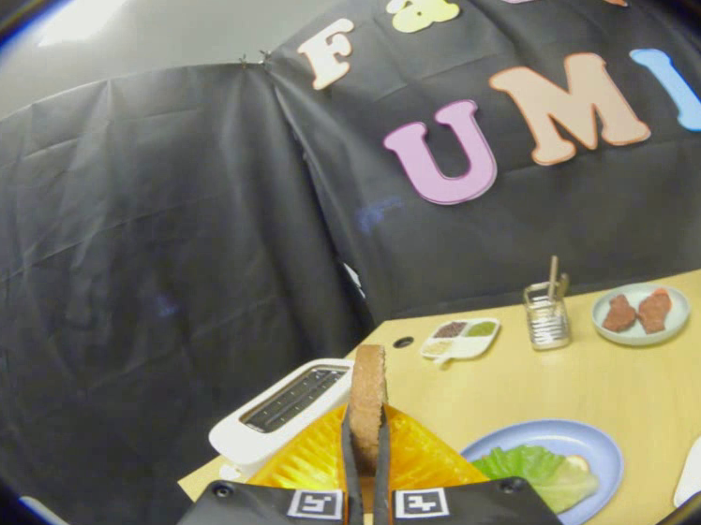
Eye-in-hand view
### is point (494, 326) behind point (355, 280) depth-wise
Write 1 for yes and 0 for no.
0

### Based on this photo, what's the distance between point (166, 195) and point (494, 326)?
93.8 centimetres.

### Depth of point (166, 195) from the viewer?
74.9 centimetres.

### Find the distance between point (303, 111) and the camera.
106.1 centimetres.

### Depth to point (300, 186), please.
103.8 centimetres.

